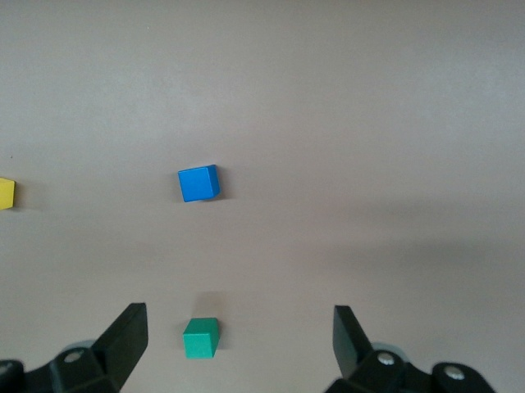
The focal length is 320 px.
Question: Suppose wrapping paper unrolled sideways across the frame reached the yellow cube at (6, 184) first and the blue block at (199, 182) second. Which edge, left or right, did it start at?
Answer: left

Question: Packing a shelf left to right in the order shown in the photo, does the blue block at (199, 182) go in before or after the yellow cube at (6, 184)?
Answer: after

